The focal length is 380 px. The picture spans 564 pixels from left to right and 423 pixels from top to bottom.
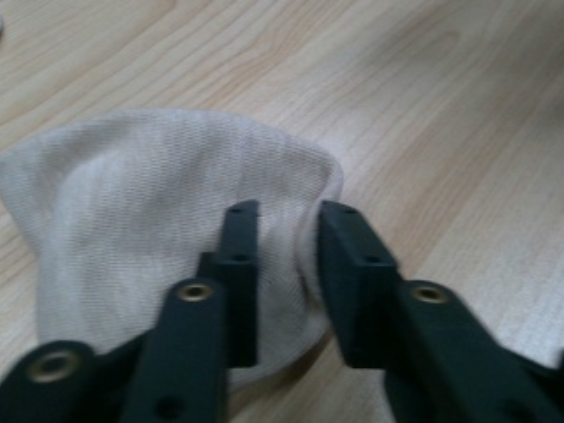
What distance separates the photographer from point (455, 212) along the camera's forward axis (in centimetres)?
12.6

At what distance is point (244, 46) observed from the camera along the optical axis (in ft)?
0.560

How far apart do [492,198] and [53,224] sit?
0.129 m

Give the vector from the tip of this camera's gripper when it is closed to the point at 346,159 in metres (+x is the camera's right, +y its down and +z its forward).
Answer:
(0.022, -0.026, 0.023)

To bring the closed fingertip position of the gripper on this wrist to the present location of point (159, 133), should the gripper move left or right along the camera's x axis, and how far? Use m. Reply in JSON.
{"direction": "left", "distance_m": 0.030}

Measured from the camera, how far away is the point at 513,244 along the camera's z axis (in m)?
0.120

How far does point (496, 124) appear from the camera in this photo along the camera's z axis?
0.145m

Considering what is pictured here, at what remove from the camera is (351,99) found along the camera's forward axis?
152 mm

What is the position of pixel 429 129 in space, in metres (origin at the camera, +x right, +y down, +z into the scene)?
(0.053, -0.030, 0.144)

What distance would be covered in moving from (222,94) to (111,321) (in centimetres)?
10.3

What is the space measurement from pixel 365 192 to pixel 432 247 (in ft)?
0.088

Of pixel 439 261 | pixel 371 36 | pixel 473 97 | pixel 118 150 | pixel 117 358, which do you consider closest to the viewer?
pixel 117 358

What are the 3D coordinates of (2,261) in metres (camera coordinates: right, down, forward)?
(-0.091, 0.016, 0.117)

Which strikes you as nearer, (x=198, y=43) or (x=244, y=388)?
(x=244, y=388)

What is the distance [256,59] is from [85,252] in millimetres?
117

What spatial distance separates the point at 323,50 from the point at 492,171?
0.085 m

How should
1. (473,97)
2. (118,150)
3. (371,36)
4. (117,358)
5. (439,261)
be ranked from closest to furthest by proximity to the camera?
(117,358) → (118,150) → (439,261) → (473,97) → (371,36)

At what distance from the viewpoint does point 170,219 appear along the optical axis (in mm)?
92

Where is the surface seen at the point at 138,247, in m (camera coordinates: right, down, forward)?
(-0.034, 0.009, 0.089)

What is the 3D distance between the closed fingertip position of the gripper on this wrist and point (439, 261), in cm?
4.7

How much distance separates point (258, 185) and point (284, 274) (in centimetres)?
2.4

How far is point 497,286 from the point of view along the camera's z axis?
0.372 feet

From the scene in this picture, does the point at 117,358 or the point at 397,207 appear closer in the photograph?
the point at 117,358

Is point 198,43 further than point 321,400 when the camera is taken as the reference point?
Yes

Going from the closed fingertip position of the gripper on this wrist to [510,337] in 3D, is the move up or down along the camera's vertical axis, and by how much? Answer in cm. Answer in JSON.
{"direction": "down", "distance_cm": 2.6}

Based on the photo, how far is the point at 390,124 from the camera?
14.5 centimetres

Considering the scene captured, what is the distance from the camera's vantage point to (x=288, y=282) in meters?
0.093
